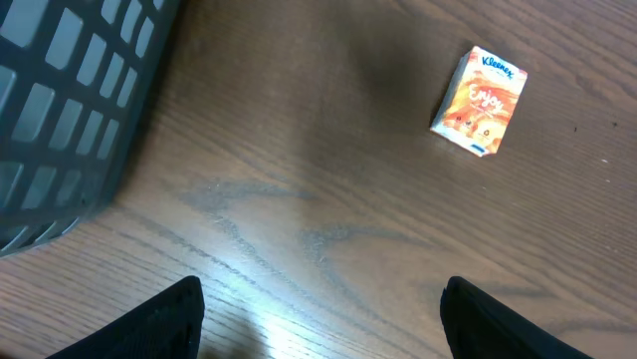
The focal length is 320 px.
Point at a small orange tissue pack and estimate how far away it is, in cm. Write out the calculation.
Position in the image: (474, 115)
Opposite edges: (461, 145), (499, 58)
Size in pixels = sqrt((499 - 461)**2 + (145 - 58)**2) = 95 px
Real size ~ 7.5 cm
Depth = focal length * real size / size in pixels = 320 * 7.5 / 95 = 25.3 cm
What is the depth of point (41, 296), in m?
0.25
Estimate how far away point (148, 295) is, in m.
0.25
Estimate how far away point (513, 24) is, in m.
0.29
